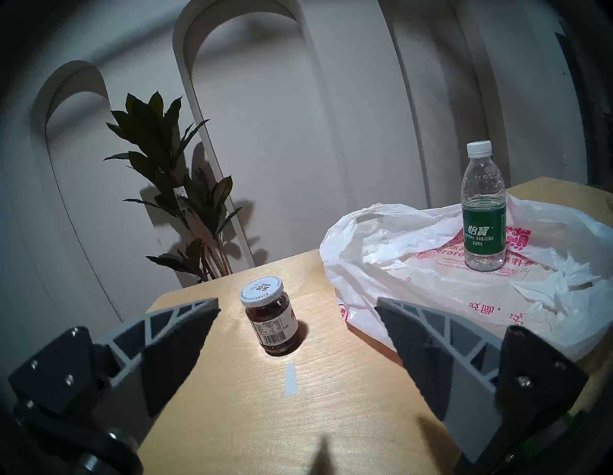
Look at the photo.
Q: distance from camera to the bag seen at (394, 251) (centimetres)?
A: Around 42.4 cm
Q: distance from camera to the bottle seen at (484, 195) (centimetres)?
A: Around 28.6 cm
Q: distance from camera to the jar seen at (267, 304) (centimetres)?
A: Around 26.9 cm
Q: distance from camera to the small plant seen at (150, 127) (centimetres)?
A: Around 101.8 cm
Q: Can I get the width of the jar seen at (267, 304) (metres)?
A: Around 0.053 m
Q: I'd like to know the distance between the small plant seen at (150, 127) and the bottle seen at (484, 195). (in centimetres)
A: Around 130.8 cm
